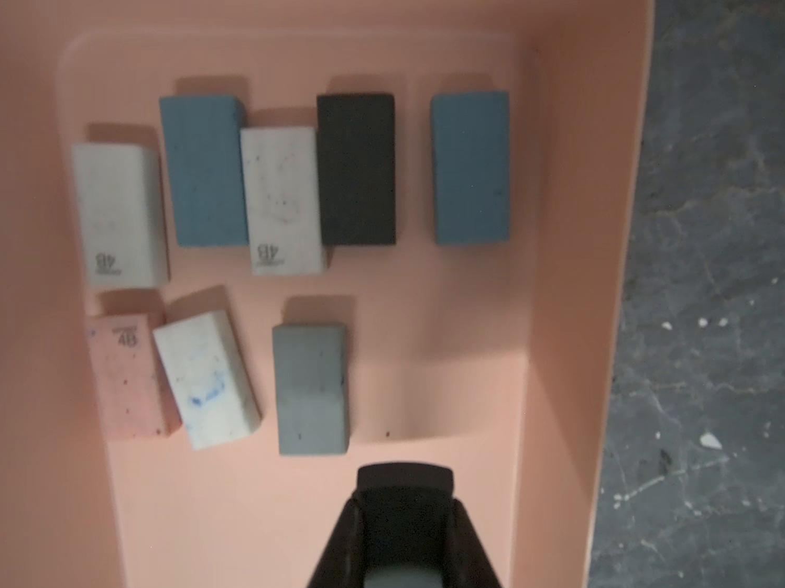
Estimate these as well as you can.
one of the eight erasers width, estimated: 2.4 cm.
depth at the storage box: 14.9 cm.
